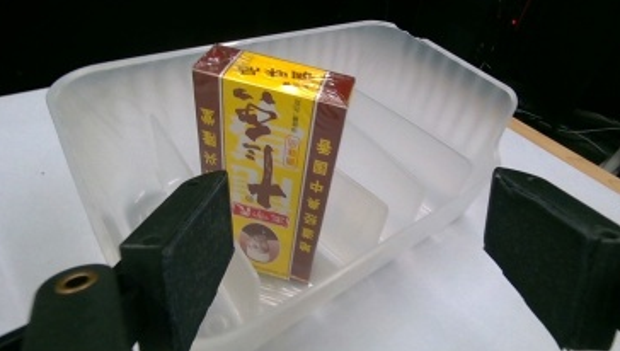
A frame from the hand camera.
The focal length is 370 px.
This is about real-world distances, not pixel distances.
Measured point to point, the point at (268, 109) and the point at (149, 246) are 8.4 cm apart.
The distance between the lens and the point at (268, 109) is 14.0 cm.
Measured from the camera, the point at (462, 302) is 22.3 cm away.
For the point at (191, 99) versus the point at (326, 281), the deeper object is the point at (191, 99).
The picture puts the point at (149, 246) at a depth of 6.5 cm.
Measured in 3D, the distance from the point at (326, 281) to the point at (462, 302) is 10.9 cm.
